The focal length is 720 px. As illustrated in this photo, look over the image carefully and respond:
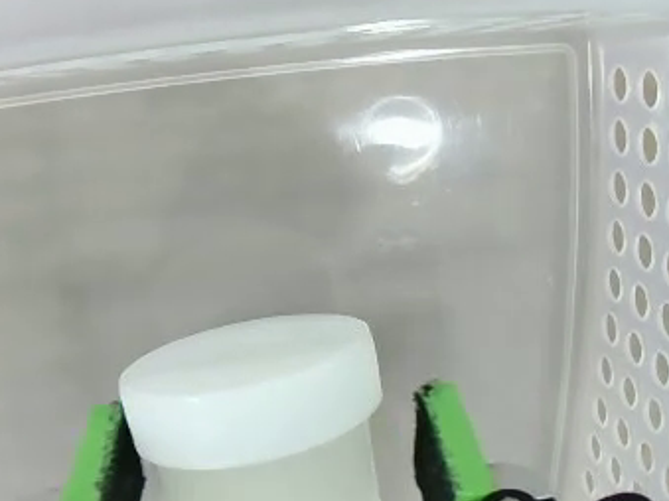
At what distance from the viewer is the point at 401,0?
8.2 cm

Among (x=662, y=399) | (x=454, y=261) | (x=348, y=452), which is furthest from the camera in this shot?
(x=454, y=261)

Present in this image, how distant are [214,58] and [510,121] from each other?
0.069m

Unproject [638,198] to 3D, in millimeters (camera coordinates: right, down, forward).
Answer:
(69, -11, 152)

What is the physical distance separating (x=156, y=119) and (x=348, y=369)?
0.069 m

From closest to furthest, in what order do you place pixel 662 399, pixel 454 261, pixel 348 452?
pixel 348 452
pixel 662 399
pixel 454 261

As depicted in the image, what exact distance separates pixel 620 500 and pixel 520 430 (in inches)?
3.21

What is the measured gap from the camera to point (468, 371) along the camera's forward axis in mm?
181

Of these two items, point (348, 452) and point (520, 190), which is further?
point (520, 190)

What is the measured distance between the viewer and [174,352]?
0.452 feet

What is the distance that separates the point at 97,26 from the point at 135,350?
0.103 m

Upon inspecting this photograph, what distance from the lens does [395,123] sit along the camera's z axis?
159mm

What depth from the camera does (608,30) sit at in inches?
6.02

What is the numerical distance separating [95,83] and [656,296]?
131 mm

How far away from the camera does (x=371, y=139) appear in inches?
6.26

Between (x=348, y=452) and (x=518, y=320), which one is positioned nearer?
(x=348, y=452)

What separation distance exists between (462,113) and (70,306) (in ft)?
0.334

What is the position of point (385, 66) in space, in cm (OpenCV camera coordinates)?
(1.2, -4.0, 15.4)

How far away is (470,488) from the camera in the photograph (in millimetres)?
115

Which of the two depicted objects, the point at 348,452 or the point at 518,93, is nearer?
the point at 348,452

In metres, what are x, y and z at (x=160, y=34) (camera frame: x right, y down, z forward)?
(-0.020, -0.026, 0.080)

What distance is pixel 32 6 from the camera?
0.074 m

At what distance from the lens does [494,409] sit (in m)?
0.185
